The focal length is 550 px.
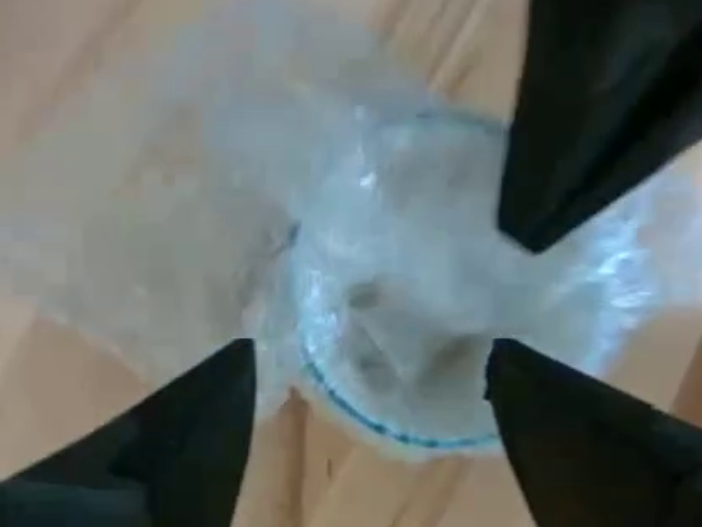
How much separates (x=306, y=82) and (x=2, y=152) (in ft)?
0.369

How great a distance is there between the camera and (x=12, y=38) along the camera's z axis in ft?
0.624

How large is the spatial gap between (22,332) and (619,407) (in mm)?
189

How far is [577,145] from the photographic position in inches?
4.32

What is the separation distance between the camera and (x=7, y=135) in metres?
0.189

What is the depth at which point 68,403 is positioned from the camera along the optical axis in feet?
0.630

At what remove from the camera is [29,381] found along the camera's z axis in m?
0.189

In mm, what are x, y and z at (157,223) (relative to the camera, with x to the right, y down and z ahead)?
(-71, -15, 201)

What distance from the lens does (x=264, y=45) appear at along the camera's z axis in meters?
0.213

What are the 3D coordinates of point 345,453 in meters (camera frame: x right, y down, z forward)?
(-0.002, 0.076, 0.217)

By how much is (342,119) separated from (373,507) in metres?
0.156

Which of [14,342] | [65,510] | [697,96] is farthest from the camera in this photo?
[14,342]

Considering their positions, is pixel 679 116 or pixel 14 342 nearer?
pixel 679 116

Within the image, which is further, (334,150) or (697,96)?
(334,150)

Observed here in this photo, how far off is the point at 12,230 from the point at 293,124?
0.108 m

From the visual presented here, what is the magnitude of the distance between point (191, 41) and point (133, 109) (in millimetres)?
34

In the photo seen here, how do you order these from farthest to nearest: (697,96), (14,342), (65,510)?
(14,342), (697,96), (65,510)

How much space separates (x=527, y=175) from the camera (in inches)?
4.61

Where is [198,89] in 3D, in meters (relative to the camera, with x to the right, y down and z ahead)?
(-0.057, -0.065, 0.206)

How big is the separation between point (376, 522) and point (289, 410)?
59 millimetres

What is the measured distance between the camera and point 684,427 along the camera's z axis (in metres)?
0.071

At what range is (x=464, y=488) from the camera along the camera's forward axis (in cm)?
23.0

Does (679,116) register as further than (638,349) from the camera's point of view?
No
